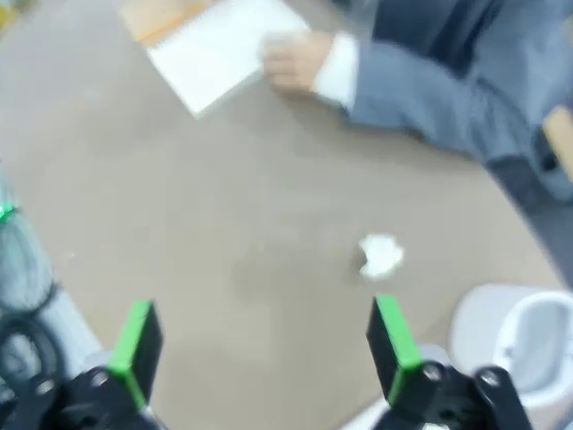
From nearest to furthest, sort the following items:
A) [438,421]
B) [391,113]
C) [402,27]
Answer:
[438,421] → [391,113] → [402,27]

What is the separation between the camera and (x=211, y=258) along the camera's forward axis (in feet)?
1.567

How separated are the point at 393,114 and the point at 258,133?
18.1cm

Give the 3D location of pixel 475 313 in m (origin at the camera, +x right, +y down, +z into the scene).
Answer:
(0.228, 0.120, 0.400)

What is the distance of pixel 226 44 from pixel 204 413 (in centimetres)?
53.0

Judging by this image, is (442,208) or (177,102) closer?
(442,208)

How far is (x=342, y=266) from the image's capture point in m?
0.468

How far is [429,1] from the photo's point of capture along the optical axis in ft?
1.376

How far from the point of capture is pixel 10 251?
63.8cm

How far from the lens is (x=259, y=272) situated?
473mm

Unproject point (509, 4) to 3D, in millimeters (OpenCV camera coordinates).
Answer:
(269, -258, 343)

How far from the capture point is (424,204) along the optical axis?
1.547 ft

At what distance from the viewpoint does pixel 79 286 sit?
1.584 feet

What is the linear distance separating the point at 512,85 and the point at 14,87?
797 millimetres

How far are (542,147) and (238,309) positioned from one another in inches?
40.59

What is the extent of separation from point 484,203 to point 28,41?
33.19 inches

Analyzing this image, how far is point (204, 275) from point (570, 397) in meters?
0.619

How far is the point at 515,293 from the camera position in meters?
0.360

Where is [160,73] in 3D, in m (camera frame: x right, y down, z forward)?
(-0.191, -0.213, 0.511)

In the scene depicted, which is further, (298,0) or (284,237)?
(298,0)

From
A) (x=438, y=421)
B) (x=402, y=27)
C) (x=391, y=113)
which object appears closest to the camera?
(x=438, y=421)

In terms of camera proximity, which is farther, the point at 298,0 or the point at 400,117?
the point at 298,0

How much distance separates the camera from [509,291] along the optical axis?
0.378 m
